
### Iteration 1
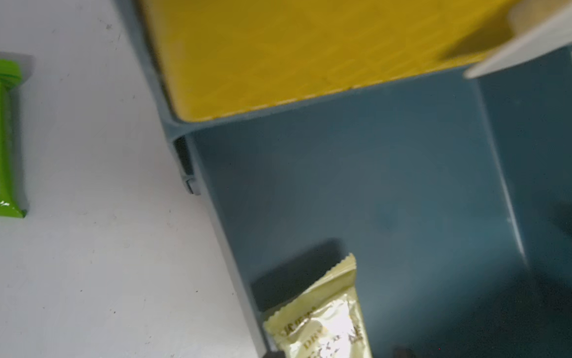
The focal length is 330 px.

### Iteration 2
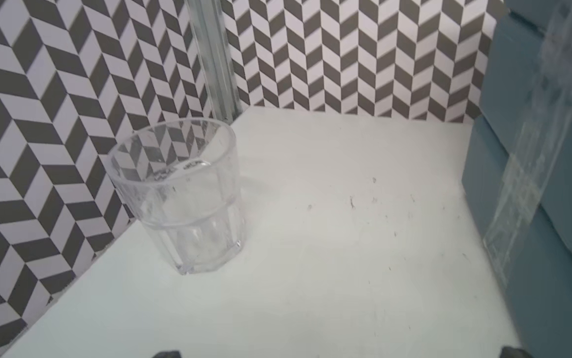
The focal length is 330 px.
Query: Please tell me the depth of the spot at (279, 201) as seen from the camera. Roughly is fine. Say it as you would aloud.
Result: three hundred nineteen millimetres
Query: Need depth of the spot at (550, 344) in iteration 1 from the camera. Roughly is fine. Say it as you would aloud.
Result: one hundred eighty-six millimetres
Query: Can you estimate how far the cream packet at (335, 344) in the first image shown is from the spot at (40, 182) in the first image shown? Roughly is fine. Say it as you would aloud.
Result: one hundred ninety-two millimetres
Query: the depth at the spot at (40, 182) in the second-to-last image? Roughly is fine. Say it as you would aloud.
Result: two hundred eleven millimetres
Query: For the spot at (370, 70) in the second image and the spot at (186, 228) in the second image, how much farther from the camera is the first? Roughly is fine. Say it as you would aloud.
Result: one hundred ninety-eight millimetres
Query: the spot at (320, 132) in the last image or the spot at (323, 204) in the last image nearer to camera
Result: the spot at (323, 204) in the last image
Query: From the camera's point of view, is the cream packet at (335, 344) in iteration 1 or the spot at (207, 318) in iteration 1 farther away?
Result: the spot at (207, 318) in iteration 1
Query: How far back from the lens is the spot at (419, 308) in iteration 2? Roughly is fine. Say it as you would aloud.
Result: two hundred eighteen millimetres
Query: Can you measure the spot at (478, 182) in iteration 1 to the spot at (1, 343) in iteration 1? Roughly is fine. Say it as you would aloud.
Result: two hundred ninety-six millimetres
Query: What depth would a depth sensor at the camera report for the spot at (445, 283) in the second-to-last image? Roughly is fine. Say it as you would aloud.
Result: two hundred two millimetres
